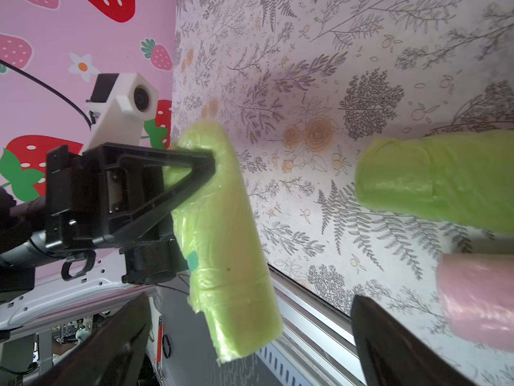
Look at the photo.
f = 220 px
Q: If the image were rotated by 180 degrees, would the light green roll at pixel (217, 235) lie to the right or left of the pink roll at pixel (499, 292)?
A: right
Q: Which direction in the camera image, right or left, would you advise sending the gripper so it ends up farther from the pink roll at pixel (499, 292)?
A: left
